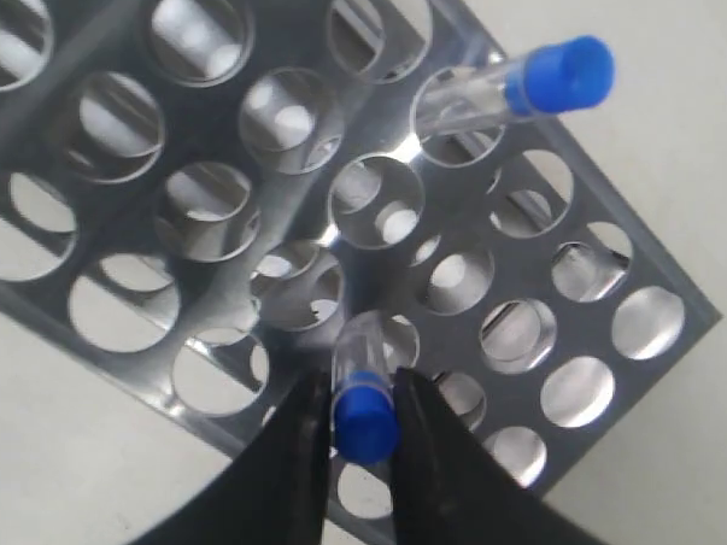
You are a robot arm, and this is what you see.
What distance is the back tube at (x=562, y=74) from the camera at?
3.8 inches
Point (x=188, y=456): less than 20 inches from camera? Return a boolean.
true
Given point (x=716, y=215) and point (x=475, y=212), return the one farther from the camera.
point (x=716, y=215)
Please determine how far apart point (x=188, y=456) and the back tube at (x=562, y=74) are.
8.1 inches
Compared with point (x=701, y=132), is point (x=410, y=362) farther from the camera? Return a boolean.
false
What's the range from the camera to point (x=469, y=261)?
5.7 inches
